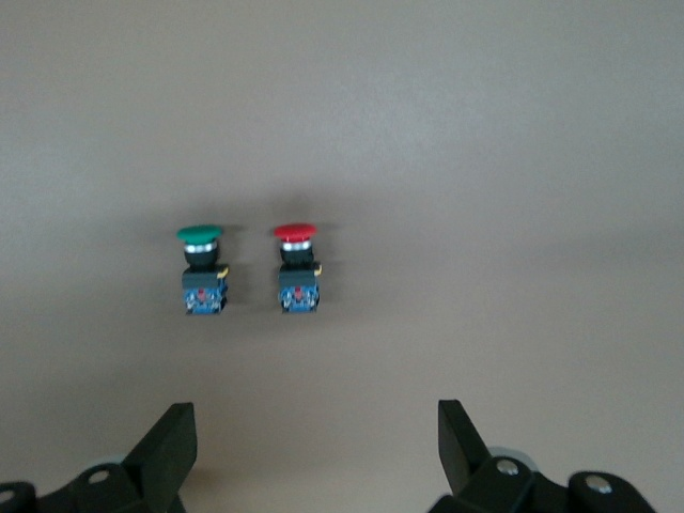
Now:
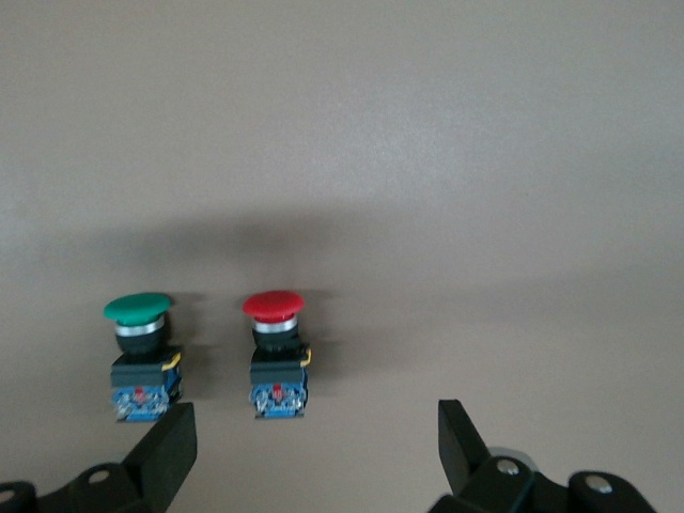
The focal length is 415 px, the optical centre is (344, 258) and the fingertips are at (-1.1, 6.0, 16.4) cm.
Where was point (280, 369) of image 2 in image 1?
[300, 276]
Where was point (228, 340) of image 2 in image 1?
[261, 259]
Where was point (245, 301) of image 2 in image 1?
[274, 229]
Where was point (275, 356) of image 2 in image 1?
[296, 267]
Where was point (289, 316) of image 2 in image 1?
[306, 238]
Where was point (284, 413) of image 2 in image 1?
[303, 308]
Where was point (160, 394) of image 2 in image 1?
[216, 294]
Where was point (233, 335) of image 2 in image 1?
[265, 255]
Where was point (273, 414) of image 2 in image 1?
[294, 309]
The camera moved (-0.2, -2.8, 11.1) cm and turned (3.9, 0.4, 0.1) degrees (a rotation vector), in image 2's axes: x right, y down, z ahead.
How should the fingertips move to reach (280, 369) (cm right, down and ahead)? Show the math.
Match in image 1: (300, 276)
Lens distortion: small
Without the rotation = (300, 276) rotated by (-3.9, -0.4, -0.1) degrees = (297, 305)
Parallax in y = 305 - 369 = -64 px
Pixels from centre = 305 - 258 = 47 px
Depth = (focal length · move down - pixels from centre · move ahead) / parallax = (415 · (-2.8) - 47 · 11.1) / (-64) = (-1162 - 521.7) / (-64) = -1683.7 / (-64) = 26.3 cm
Right of the camera = (x - centre x) · depth / focal length = (280 - 344) · 26.3 / 415 = -4.1 cm
Down from the camera = (y - centre y) · depth / focal length = (369 - 258) · 26.3 / 415 = 7.0 cm
Offset = (right, down, depth) - fingertips = (-4.1, 7.0, 26.3) - (-1.1, 6.0, 16.4) = (-3.0, 1.0, 9.9) cm
Would closing now pinch that exact spot? no
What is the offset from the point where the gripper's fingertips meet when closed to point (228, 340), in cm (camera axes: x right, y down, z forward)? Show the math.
Match in image 1: (261, 259)
Lens distortion: small
Without the rotation = (261, 259) rotated by (-3.9, -0.4, -0.1) degrees = (258, 287)
Parallax in y = 287 - 340 = -53 px
Pixels from centre = 287 - 258 = 29 px
Depth = (focal length · move down - pixels from centre · move ahead) / parallax = (415 · (-2.8) - 29 · 11.1) / (-53) = (-1162 - 321.9) / (-53) = -1483.9 / (-53) = 28.0 cm
Right of the camera = (x - centre x) · depth / focal length = (228 - 344) · 28.0 / 415 = -7.8 cm
Down from the camera = (y - centre y) · depth / focal length = (340 - 258) · 28.0 / 415 = 5.5 cm
Offset = (right, down, depth) - fingertips = (-7.8, 5.5, 28.0) - (-1.1, 6.0, 16.4) = (-6.7, -0.5, 11.6) cm
Would closing now pinch that exact spot? no
